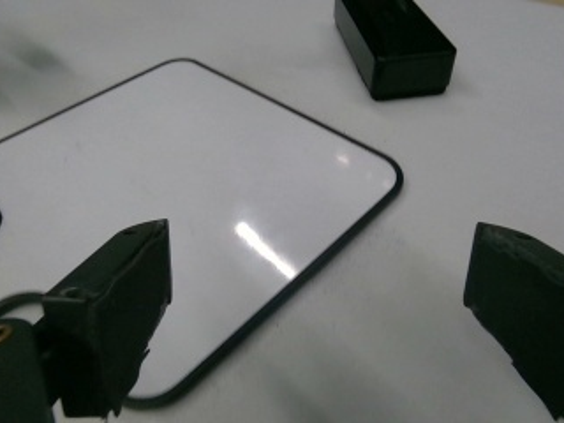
> How far is the block at (393, 44) from the point at (148, 363)?
roughly 215 mm
> please estimate depth for the point at (57, 18)
roughly 380 mm
> The board at (171, 177) further away than the point at (177, 44)? Answer yes or no.
no
> How far apart are the point at (425, 374) and the board at (171, 177) in real space, point to point?
roughly 148 mm
> The point at (177, 44) to the point at (554, 141), how far?
roughly 277 mm
> At what distance from the camera does the block at (393, 44) appear?
roughly 231 mm
> What's the range from the camera to the point at (328, 215)?
roughly 176 mm
> Tell me how far into the scene the point at (459, 205) sits, measured from the camera.
roughly 179 mm
